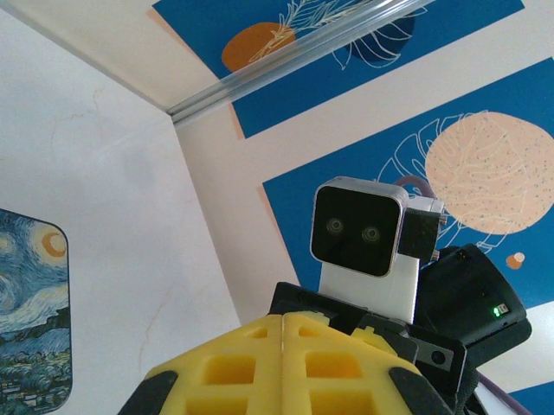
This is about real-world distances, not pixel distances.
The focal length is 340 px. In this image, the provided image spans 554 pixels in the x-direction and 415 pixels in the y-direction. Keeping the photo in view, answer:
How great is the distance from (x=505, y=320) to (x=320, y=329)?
0.190 m

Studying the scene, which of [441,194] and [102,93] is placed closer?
[102,93]

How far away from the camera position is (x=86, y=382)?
0.315 metres

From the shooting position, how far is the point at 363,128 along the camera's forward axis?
0.720 metres

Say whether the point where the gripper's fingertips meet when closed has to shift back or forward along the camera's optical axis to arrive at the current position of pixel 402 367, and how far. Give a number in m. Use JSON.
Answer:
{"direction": "back", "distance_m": 0.030}

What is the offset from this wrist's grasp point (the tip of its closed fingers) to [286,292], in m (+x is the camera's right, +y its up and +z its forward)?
(0.003, -0.011, 0.085)

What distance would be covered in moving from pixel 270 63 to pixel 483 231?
55.9 cm

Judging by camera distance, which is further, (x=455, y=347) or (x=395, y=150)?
(x=395, y=150)

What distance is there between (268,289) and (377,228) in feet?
1.957

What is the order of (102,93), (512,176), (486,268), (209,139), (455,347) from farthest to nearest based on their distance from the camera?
(209,139)
(512,176)
(102,93)
(486,268)
(455,347)

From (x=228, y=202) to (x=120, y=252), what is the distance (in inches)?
14.07

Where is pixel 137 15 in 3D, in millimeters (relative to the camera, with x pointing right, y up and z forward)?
(-217, 294, 520)

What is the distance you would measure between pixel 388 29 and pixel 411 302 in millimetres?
722

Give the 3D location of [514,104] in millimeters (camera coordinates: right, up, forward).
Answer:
(462, 198, 657)

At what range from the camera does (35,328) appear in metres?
0.215

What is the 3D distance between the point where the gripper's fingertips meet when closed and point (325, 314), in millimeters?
72

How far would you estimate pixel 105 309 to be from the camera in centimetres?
37.0

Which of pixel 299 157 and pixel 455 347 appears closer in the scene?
pixel 455 347

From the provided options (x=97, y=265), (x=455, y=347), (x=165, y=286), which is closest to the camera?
(x=455, y=347)

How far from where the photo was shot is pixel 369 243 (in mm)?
163

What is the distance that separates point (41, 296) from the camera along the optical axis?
0.227 m

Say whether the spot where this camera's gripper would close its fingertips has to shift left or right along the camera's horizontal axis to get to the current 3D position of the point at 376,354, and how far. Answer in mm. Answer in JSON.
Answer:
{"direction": "right", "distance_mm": 18}

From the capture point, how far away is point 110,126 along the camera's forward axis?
518 mm

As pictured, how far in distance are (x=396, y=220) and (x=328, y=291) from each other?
56 mm

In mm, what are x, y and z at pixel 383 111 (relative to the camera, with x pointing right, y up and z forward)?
(221, 199, 714)

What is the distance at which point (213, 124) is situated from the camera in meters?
0.801

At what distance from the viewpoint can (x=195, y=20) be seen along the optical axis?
1.883 feet
